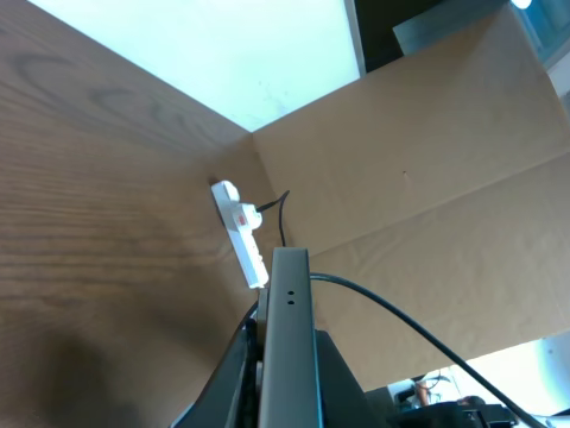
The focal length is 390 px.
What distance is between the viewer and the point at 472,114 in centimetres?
98.9

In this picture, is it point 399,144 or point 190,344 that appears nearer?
point 190,344

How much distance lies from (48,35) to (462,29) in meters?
0.966

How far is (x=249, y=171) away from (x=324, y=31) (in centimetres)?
39.1

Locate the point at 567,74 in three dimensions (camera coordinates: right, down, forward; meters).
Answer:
(1.776, -0.879, 2.362)

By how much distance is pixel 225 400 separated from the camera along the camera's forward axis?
63 millimetres

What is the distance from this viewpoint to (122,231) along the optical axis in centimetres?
45.4

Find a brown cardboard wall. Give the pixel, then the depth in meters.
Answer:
[445, 178], 1.007 meters

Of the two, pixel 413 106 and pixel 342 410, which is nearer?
pixel 342 410

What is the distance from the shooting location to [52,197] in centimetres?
37.6

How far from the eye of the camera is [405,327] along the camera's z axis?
1.014 m

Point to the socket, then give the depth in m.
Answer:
(240, 230), 0.721 m

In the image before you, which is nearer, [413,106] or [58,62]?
[58,62]

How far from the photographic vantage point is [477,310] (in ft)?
3.177

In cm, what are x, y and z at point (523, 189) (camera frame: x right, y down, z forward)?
(59.9, -6.1, 95.0)

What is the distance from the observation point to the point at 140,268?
457 millimetres

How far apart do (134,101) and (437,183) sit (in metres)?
0.764

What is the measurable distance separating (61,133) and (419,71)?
2.997 ft

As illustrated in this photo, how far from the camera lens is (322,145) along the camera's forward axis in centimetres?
111.0
